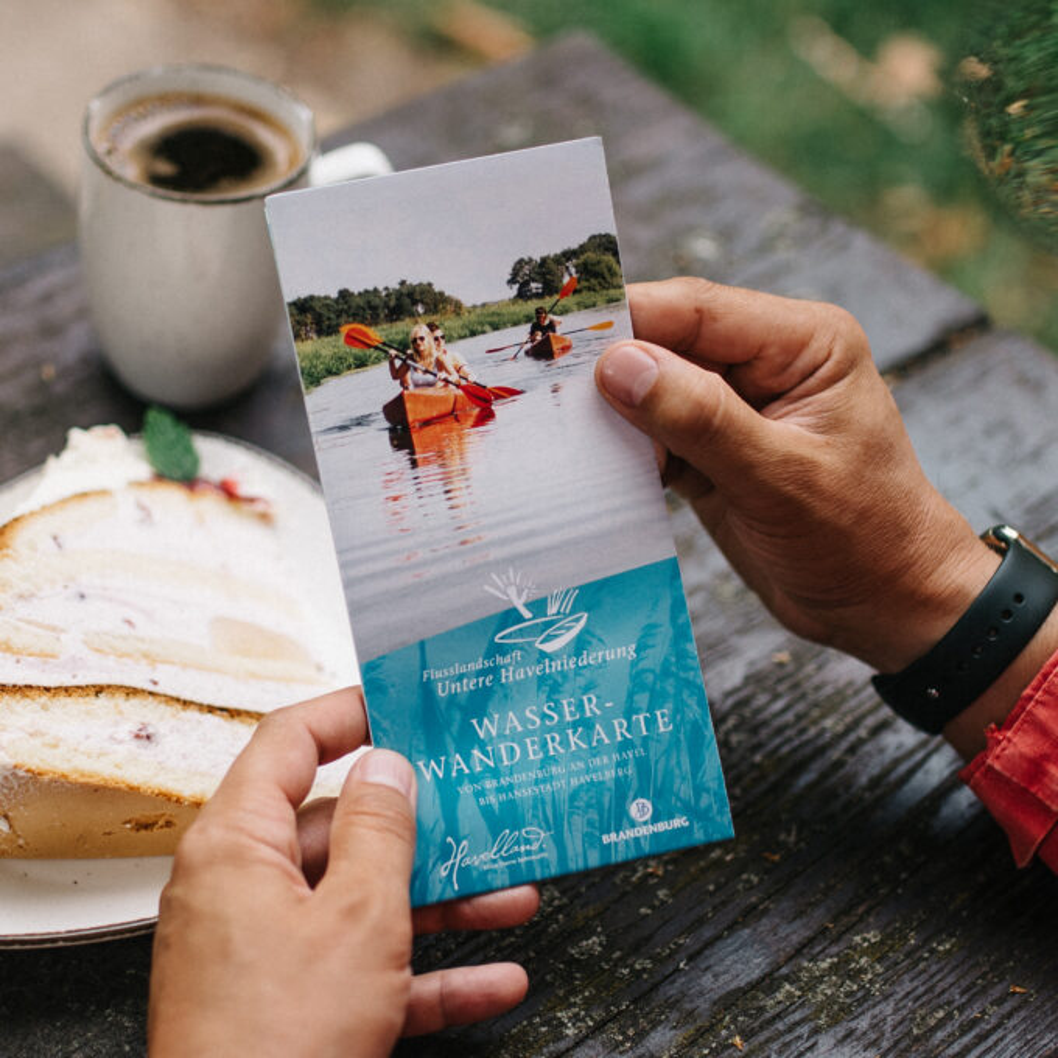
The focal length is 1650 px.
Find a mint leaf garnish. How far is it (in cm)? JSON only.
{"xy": [168, 445], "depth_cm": 47.5}
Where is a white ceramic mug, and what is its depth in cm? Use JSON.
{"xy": [193, 249], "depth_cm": 46.8}
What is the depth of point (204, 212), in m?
0.463
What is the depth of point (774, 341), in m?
0.448
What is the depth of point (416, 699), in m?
0.387
